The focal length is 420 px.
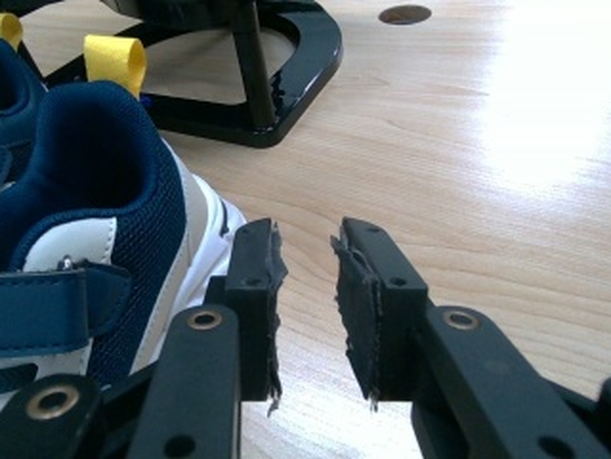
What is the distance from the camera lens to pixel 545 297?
19.0cm

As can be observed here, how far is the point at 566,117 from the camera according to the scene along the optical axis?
276mm

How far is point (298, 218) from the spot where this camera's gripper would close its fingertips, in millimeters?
124

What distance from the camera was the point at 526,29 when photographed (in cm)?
36.3

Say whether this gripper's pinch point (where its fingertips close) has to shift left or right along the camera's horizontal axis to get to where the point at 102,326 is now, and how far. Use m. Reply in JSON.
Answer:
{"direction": "left", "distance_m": 0.061}

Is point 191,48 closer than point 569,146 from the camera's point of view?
No

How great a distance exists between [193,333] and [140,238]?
7.7cm

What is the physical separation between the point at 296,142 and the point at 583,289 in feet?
0.594

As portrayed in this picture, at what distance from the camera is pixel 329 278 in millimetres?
207

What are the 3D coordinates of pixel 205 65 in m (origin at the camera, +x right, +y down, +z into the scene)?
(-0.095, -0.154, 0.385)

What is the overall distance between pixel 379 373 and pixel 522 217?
176mm

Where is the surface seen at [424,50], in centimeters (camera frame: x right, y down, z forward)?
(10.0, -15.0, 35.7)

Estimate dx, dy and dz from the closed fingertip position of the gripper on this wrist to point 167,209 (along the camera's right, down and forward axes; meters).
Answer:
(-0.050, -0.014, 0.034)

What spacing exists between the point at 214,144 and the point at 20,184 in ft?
0.510

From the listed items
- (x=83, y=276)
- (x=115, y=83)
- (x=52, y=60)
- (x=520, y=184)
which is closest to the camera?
(x=83, y=276)

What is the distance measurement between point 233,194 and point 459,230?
131 mm

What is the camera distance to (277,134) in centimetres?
28.3

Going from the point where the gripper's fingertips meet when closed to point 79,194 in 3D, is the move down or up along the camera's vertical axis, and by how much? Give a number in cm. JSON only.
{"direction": "up", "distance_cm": 2.1}

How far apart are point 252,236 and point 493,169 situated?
19.6 cm

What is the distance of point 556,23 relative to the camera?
1.192 ft

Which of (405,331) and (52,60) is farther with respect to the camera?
(52,60)

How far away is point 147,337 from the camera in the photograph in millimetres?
142

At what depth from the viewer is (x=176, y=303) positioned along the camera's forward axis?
0.535ft

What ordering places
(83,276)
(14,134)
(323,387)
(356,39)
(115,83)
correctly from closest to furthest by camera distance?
(83,276) → (115,83) → (323,387) → (14,134) → (356,39)

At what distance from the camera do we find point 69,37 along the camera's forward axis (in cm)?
48.5

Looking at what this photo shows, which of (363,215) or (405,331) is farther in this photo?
(363,215)

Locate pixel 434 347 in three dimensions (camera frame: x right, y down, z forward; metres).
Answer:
(0.021, 0.019, 0.070)
